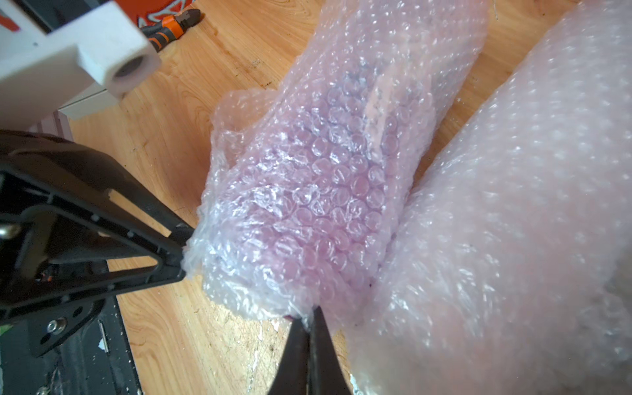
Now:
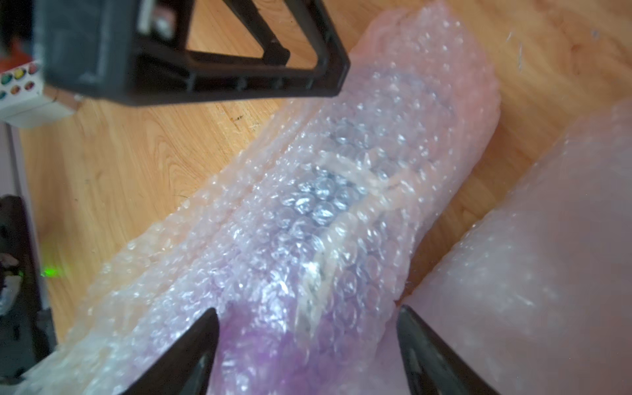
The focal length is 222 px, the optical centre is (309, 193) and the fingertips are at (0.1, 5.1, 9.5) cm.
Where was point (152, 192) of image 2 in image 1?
[196, 149]
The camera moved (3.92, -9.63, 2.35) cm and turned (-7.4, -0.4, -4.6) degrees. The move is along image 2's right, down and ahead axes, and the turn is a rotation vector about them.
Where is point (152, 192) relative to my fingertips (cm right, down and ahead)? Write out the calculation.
Same point in image 1: (196, 149)
Lens distortion: small
Corrected for the turn = (196, 149) rotated by (7.4, 0.4, 4.6) degrees = (199, 109)
Shift in y = 109 - 192 = -83 px
Pixels from centre = 109 - 193 = -84 px
Depth = (focal length * move down - pixels from centre * move ahead) / shift = (222 * (-9.63) - (-84) * 2.35) / (-83) = (-2137.86 - (-197.4)) / (-83) = -1940.46 / (-83) = 23.4 cm
Right of the camera = (x - centre x) * depth / focal length = (152 - 309) * 23.4 / 222 = -16.5 cm
Down from the camera = (y - centre y) * depth / focal length = (192 - 193) * 23.4 / 222 = -0.1 cm
From the fingertips = (right, down, depth) - fingertips = (-16.5, -0.1, 23.4) - (0.1, 5.1, 9.5) = (-16.6, -5.2, 13.9) cm
Between the fingers? no
